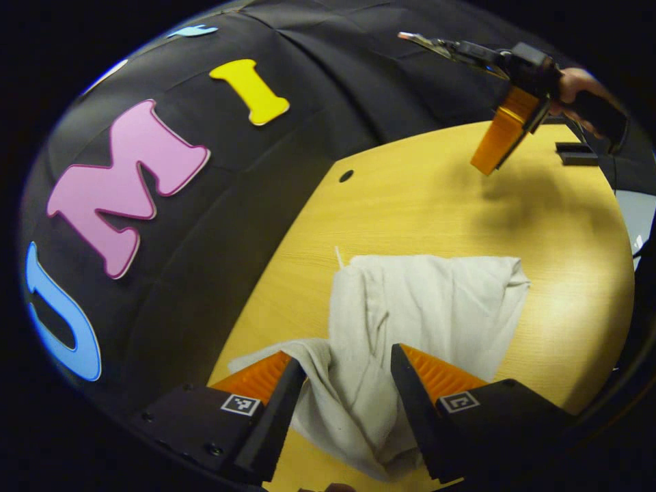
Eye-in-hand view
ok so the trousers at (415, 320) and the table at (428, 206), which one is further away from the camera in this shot table
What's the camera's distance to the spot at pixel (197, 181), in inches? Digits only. 16.6
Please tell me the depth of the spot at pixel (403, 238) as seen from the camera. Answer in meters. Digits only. 0.342
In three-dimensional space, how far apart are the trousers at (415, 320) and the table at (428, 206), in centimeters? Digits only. 23.1
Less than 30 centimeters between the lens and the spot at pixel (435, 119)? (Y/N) N
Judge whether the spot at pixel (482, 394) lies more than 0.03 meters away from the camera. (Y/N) Y
